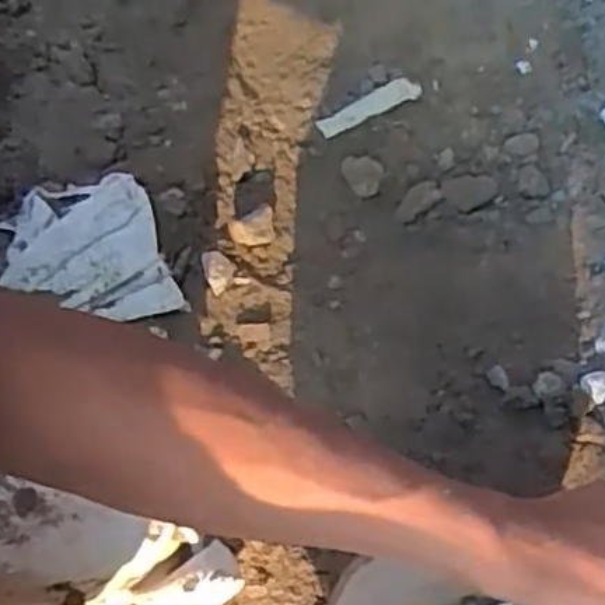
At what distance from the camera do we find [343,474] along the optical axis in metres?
0.341

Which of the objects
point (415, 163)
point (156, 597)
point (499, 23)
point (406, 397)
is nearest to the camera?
point (156, 597)

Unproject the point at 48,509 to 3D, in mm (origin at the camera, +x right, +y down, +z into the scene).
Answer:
(-144, 117, 488)

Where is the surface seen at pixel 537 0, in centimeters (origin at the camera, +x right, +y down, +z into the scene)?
(22.5, -28.9, 86.2)

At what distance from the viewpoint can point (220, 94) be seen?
776 mm

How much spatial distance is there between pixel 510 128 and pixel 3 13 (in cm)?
46.2

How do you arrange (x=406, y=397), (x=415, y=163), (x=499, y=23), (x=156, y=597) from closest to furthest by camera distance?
1. (x=156, y=597)
2. (x=406, y=397)
3. (x=415, y=163)
4. (x=499, y=23)

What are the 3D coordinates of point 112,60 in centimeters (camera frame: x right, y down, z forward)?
(-16.8, -21.3, 78.2)

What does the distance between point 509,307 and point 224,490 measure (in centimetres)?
43.0

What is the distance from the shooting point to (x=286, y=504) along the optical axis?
0.334 meters

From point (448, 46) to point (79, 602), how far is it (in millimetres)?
577

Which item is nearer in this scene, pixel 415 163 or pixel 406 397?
pixel 406 397

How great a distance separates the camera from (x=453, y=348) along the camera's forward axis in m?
0.690

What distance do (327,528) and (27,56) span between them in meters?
0.571

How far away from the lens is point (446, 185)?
28.99 inches

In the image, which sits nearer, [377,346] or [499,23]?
[377,346]

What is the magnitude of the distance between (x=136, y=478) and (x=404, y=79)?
1.785 ft

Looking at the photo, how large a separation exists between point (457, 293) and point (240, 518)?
1.346 ft

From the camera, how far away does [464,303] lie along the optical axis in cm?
71.0

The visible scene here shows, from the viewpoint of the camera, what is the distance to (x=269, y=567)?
0.590m

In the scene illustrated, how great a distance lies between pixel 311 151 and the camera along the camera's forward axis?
0.754 meters

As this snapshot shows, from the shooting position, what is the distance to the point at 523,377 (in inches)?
26.69
